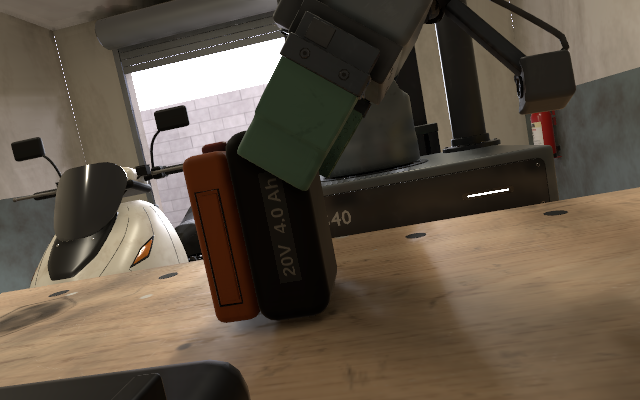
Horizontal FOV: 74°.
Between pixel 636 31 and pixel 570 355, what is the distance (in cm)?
270.0

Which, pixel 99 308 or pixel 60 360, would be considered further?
pixel 99 308

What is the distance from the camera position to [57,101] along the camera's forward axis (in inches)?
163.25

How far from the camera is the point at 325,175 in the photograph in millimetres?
304

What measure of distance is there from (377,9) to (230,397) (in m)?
0.18

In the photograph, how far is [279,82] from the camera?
19.2cm

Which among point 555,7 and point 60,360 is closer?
point 60,360

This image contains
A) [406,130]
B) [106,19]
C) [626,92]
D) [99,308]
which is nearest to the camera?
[99,308]

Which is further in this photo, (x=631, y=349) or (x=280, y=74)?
(x=280, y=74)

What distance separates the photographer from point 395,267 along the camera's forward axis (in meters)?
0.30

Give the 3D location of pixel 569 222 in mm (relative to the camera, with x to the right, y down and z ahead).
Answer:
(193, 17, 326)

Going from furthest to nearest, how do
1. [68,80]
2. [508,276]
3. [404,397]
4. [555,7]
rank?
[68,80]
[555,7]
[508,276]
[404,397]

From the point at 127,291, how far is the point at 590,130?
123.79 inches

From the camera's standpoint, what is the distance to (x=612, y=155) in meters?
2.58

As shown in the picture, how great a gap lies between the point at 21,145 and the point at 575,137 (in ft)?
10.78

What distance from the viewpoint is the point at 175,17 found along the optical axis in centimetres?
382.5

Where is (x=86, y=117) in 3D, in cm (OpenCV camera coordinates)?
(-239.9, -84.8, 433.8)

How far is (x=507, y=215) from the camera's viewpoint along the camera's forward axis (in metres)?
0.39

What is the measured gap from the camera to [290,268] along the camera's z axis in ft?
0.74

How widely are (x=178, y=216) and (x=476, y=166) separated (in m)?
8.14

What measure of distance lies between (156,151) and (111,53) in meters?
3.91

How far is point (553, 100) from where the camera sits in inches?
8.28

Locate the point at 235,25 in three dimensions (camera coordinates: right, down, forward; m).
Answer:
(-0.806, -1.664, 4.026)
